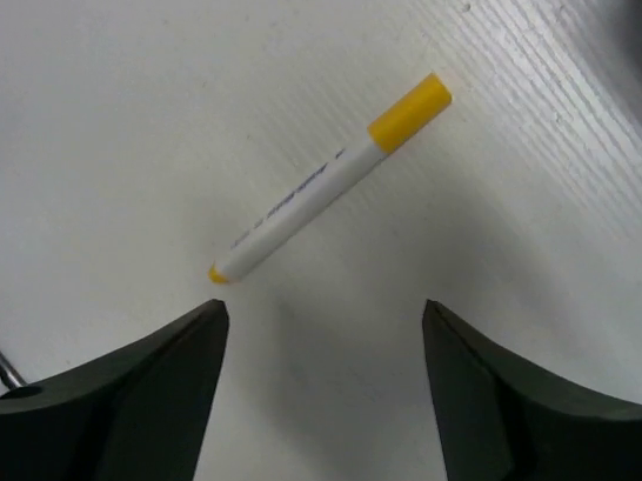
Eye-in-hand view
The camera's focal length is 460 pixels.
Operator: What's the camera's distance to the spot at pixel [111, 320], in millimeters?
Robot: 236 millimeters
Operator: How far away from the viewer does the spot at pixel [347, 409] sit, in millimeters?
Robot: 205 millimeters
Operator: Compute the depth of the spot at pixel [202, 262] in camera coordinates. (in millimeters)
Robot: 212 millimeters
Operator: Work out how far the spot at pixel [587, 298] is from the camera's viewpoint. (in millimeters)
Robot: 164 millimeters
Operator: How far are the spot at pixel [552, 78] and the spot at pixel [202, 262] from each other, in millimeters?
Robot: 158 millimeters
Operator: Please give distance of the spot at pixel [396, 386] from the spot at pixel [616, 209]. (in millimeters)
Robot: 110 millimeters
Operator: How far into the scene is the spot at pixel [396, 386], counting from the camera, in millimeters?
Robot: 195 millimeters
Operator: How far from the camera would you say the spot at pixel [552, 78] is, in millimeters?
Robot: 154 millimeters
